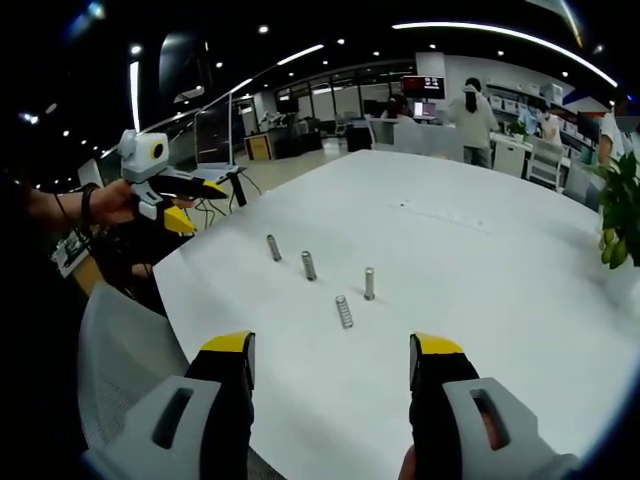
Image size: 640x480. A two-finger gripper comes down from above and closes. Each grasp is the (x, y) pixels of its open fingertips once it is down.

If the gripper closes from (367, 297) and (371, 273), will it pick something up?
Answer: Yes

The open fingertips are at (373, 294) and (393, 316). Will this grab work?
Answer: No

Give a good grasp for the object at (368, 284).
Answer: [[357, 275], [383, 295]]

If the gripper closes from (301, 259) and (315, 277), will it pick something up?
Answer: Yes

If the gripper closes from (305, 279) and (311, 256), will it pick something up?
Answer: Yes

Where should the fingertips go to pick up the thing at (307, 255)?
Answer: [[293, 269], [325, 266]]

